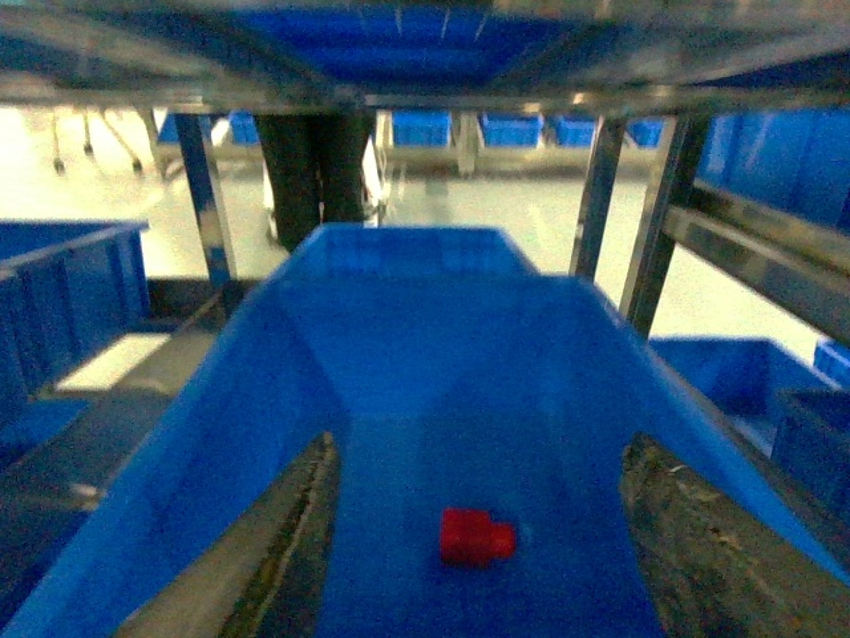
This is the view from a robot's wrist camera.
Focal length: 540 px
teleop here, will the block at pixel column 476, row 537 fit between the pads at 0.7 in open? No
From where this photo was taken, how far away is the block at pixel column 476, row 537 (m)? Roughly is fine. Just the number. 0.41
